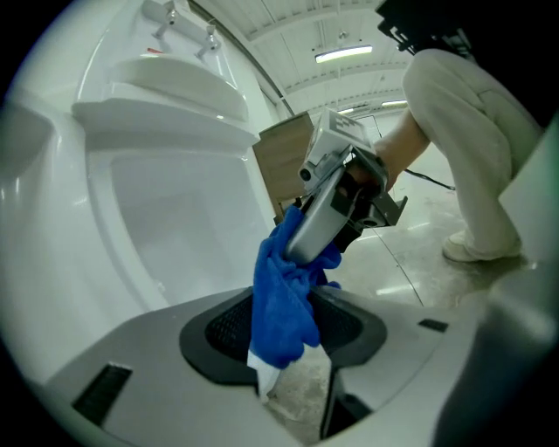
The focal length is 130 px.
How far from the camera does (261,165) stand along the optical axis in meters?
0.984

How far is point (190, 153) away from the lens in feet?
0.533

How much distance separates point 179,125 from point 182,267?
0.899 feet

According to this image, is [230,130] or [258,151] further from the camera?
[258,151]

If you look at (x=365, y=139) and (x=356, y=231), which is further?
(x=356, y=231)

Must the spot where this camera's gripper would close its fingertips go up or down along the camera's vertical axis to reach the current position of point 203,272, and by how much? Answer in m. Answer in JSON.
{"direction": "down", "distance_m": 0.073}

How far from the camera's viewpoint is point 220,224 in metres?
0.334

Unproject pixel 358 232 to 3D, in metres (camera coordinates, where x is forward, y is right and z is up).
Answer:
(0.174, 0.111, -0.014)

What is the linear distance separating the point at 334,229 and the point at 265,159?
99.5 cm

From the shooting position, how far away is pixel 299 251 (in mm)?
108

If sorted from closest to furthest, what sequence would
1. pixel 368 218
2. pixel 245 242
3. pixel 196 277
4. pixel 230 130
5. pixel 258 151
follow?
pixel 368 218, pixel 230 130, pixel 196 277, pixel 245 242, pixel 258 151

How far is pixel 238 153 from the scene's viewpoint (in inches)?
9.91

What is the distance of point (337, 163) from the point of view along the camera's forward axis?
12.6 centimetres

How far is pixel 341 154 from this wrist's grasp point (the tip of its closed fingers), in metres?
0.140

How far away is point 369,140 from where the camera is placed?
4.71 inches

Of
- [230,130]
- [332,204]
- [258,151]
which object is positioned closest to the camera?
[332,204]

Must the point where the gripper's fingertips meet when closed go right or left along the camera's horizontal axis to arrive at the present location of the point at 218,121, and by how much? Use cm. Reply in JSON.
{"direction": "left", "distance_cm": 9.9}

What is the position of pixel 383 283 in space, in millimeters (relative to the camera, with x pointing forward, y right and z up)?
(263, 256, -152)

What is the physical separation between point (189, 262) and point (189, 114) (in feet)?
0.950

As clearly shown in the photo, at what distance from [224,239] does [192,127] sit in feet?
0.899

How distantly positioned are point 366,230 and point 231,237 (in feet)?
1.839

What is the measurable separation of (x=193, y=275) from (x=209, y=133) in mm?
296

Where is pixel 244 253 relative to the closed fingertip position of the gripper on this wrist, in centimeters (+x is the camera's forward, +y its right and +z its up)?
(25.1, -11.0, -3.5)

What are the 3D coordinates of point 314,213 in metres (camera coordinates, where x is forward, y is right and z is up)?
(0.108, 0.028, 0.008)

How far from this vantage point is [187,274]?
0.252 metres

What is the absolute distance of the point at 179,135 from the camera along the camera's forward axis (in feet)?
0.425

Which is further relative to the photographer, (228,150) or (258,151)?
(258,151)
